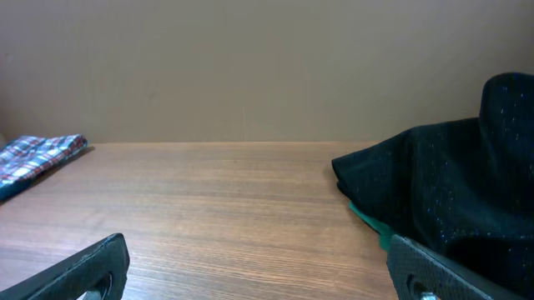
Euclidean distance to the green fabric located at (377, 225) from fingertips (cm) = 29.8
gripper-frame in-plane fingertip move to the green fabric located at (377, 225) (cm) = right by 14.4 and down by 16.2
